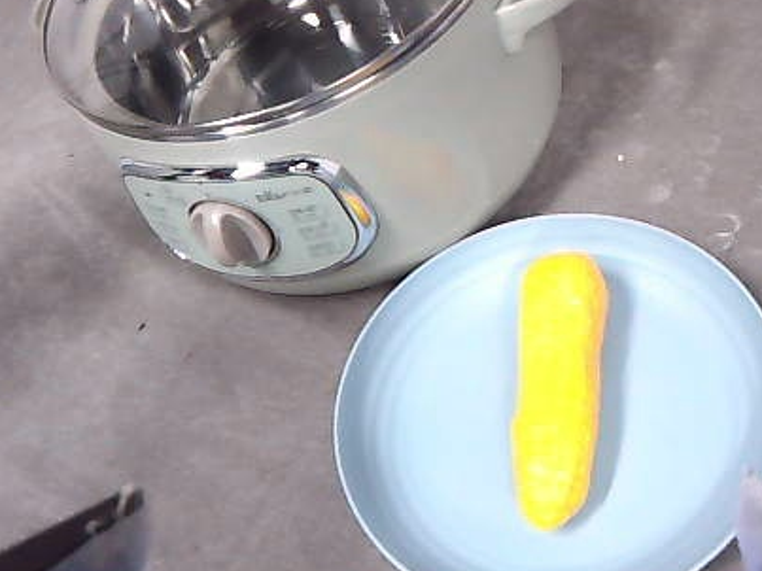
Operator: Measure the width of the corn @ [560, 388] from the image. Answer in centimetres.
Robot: Approx. 4 cm
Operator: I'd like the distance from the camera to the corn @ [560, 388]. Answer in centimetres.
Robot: Approx. 37 cm
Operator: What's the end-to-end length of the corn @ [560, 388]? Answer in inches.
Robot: Approx. 5 in
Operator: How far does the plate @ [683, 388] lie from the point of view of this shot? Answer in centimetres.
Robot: Approx. 39 cm
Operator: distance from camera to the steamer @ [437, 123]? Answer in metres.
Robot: Approx. 0.38 m
